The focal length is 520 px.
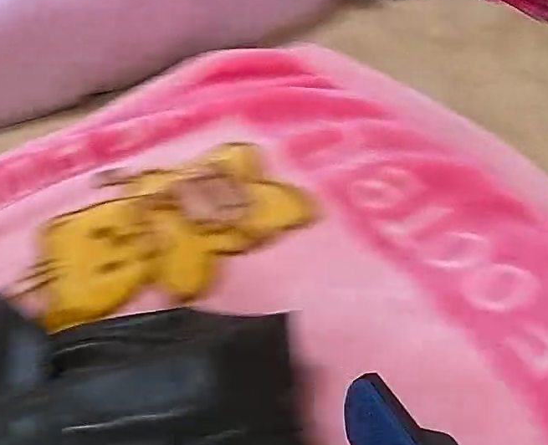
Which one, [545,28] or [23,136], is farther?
[23,136]

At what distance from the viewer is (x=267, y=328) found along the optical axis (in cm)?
23.6

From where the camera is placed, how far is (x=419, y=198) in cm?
34.9

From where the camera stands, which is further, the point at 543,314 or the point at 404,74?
the point at 404,74

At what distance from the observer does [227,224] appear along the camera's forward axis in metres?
0.369

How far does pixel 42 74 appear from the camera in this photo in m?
0.656

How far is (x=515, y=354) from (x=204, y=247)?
0.714ft

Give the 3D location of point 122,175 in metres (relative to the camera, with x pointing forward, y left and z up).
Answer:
(0.465, 0.141, 0.045)

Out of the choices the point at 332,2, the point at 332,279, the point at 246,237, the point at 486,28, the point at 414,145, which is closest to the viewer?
the point at 332,279

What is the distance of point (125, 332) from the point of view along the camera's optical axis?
10.95 inches

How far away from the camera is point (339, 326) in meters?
0.276

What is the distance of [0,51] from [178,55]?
0.255 meters

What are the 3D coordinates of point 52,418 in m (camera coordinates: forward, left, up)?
(0.205, 0.097, -0.090)

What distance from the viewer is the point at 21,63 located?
638mm

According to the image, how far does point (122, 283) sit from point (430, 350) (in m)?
0.211

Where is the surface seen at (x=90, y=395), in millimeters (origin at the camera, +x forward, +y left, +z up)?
(214, 81, -80)

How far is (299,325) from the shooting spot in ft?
0.926

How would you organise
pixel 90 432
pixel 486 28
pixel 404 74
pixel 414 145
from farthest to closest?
pixel 486 28, pixel 404 74, pixel 414 145, pixel 90 432

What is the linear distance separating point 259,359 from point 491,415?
0.114 meters

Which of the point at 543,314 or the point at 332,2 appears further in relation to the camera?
the point at 332,2

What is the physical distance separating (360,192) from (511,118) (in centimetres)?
19.1

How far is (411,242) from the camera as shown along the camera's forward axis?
1.045 ft

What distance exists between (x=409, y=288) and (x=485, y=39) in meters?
0.461
